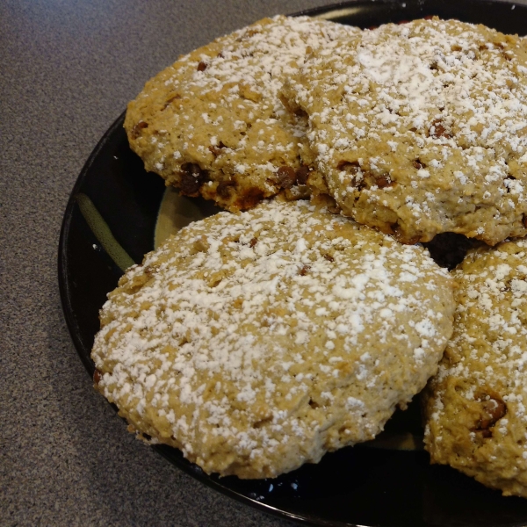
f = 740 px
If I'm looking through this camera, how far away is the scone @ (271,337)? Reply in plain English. Its depth is about 20.6 centimetres.
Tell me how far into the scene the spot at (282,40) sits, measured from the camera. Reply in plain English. 26.9 centimetres or so.
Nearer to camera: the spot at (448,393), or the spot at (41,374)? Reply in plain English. Going with the spot at (448,393).
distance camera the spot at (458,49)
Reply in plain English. Maybe 23.6 centimetres.
